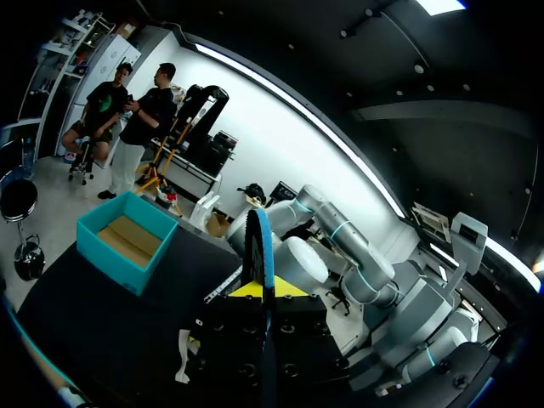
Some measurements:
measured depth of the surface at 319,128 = 3.1 metres.
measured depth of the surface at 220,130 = 2.8 metres.
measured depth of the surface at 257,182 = 3.2 metres.
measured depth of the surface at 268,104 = 2.8 metres.
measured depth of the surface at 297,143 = 3.1 metres.
